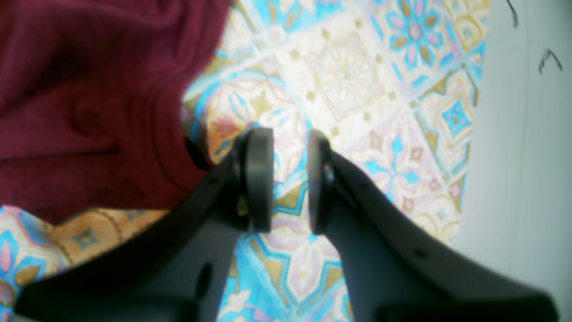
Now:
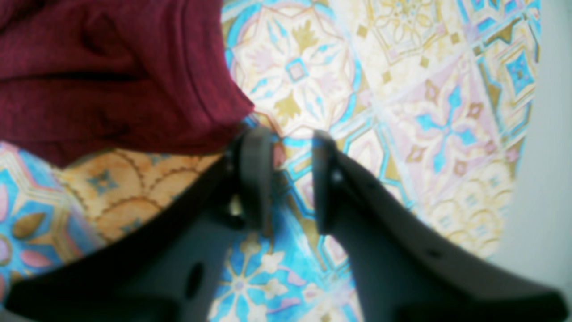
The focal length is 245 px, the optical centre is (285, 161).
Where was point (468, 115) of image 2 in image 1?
[410, 158]
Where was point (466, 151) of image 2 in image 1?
[412, 189]
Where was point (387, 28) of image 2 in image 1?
[332, 91]
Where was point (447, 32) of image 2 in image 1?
[385, 91]
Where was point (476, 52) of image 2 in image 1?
[412, 106]
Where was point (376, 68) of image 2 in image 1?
[325, 125]
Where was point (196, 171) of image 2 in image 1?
hidden
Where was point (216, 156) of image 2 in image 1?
hidden
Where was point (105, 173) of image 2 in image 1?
[87, 230]
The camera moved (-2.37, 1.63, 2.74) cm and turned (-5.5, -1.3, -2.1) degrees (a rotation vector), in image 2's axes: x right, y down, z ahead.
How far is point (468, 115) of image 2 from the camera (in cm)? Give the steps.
Match in image 1: (410, 158)
Lens distortion: small
Without the rotation = (410, 158) rotated by (5.5, 1.3, 2.1) degrees = (418, 139)
Shift in x = 418 - 468 = -50 px
Pixels from centre = 418 - 285 = 133 px
Depth = (focal length * move right - pixels from centre * move ahead) / shift = (245 * (-2.37) - 133 * 2.74) / (-50) = (-580.65 - 364.42) / (-50) = -945.07 / (-50) = 18.9 cm
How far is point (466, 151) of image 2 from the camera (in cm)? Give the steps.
Match in image 1: (412, 189)
Lens distortion: small
Without the rotation = (412, 189) rotated by (5.5, 1.3, 2.1) degrees = (417, 170)
Shift in x = 417 - 466 = -49 px
Pixels from centre = 417 - 285 = 132 px
Depth = (focal length * move right - pixels from centre * move ahead) / shift = (245 * (-2.37) - 132 * 2.74) / (-49) = (-580.65 - 361.68) / (-49) = -942.33 / (-49) = 19.2 cm
